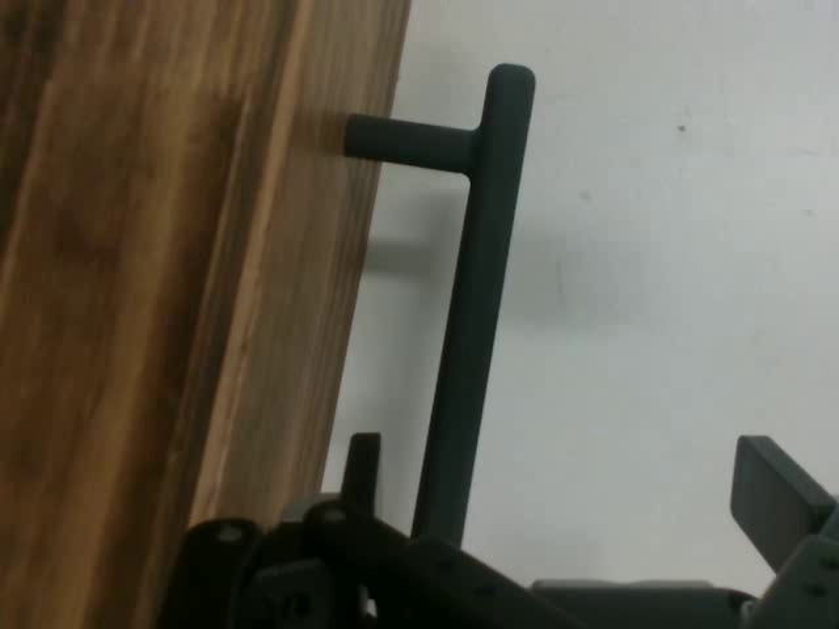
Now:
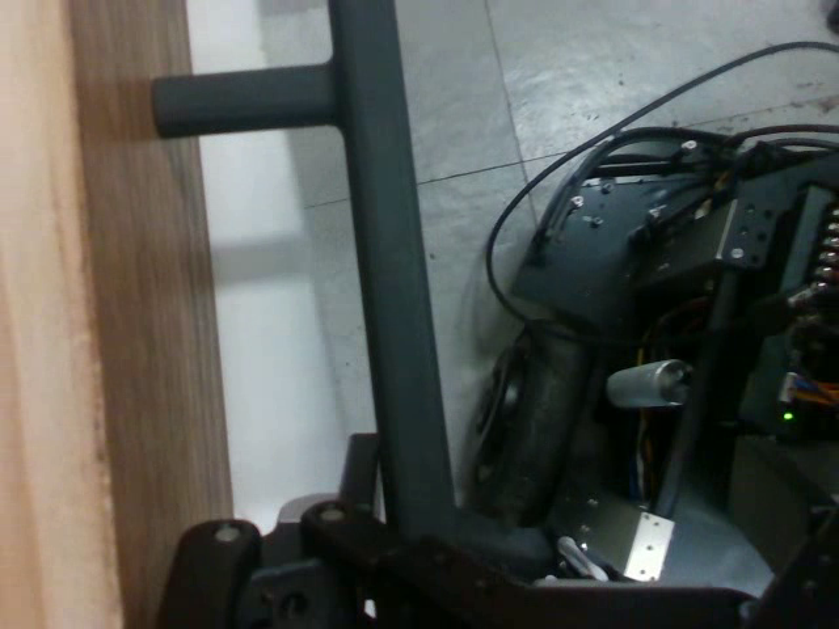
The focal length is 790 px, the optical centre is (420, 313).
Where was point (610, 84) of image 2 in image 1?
out of view
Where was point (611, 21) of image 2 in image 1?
out of view
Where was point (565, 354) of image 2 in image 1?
out of view
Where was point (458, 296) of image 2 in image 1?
out of view
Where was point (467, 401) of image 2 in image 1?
out of view
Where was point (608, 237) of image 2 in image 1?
out of view
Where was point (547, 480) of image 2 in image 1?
out of view
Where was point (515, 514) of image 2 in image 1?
out of view
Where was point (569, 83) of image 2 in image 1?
out of view
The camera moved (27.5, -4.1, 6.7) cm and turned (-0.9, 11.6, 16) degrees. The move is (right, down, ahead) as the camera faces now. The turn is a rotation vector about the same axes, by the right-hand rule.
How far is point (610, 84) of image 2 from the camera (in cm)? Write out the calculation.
In image 1: out of view, so can't triangulate
Depth ≈ 82.8 cm
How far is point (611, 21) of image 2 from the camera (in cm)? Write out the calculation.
In image 1: out of view, so can't triangulate
Depth ≈ 83.5 cm
